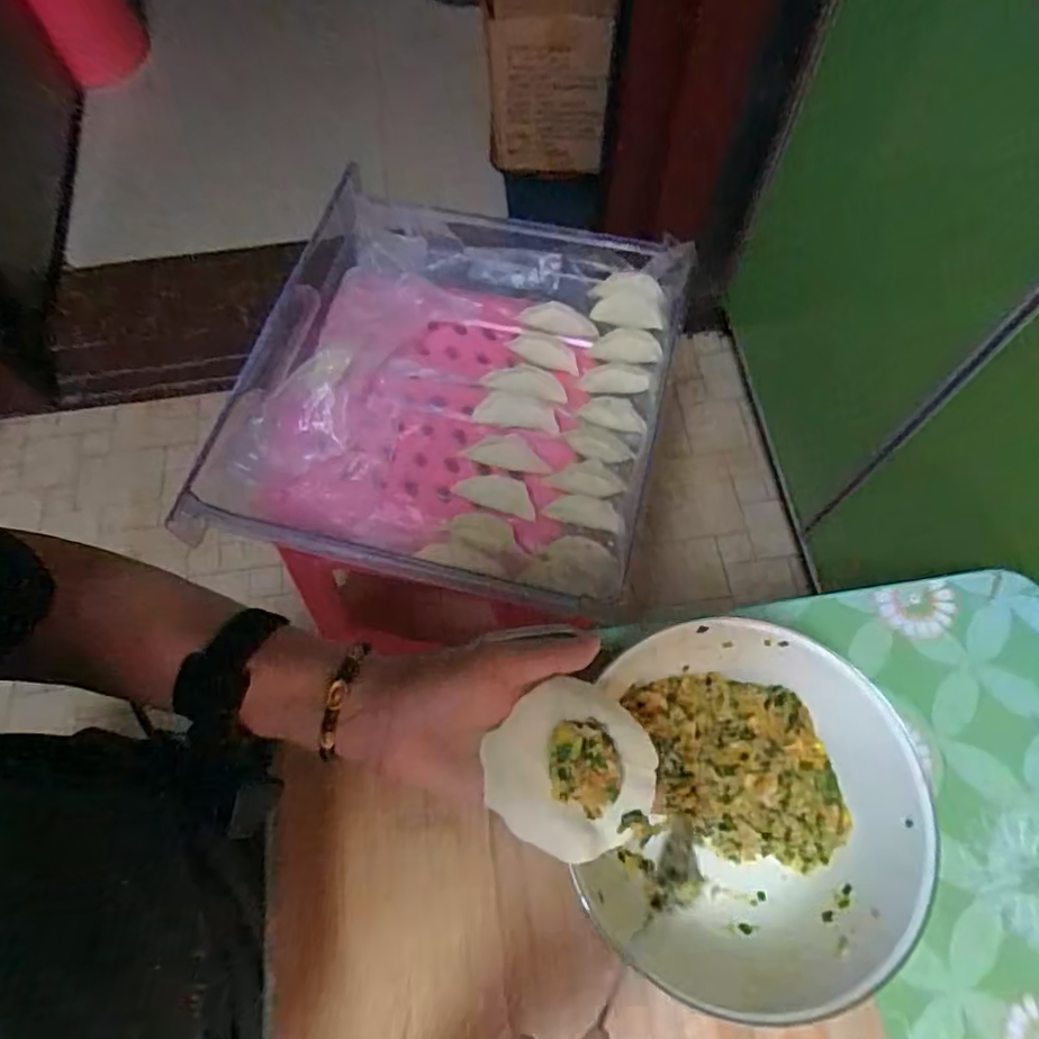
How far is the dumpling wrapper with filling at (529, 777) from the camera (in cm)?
34.3
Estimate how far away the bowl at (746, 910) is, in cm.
40.4
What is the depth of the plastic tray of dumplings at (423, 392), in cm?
61.6
